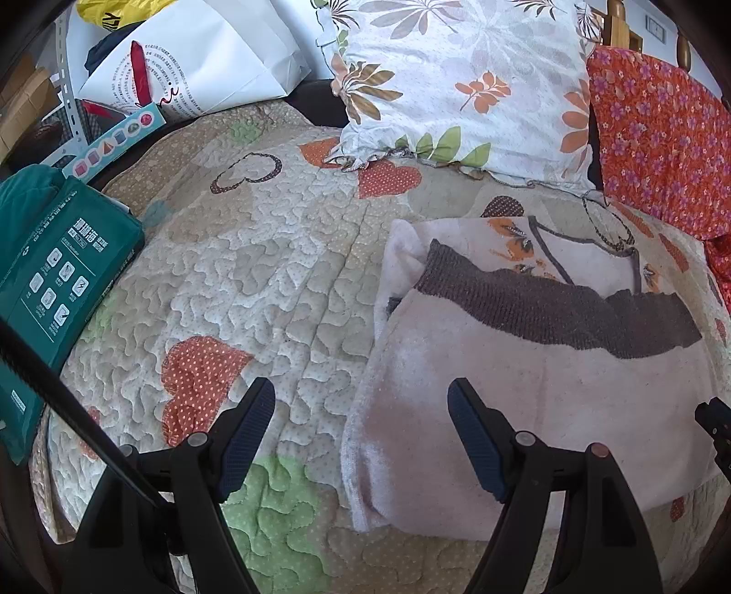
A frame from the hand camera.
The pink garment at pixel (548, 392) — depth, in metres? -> The camera is 0.154 metres from the pink garment at pixel (548, 392).
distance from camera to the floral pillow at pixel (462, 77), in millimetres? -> Its depth is about 275 millimetres.
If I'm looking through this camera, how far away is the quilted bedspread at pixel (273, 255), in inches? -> Around 10.2 inches.
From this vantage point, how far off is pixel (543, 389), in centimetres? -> Around 15.6 centimetres.
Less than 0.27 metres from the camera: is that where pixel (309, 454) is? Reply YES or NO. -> YES
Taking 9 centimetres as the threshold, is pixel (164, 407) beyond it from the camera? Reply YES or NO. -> YES
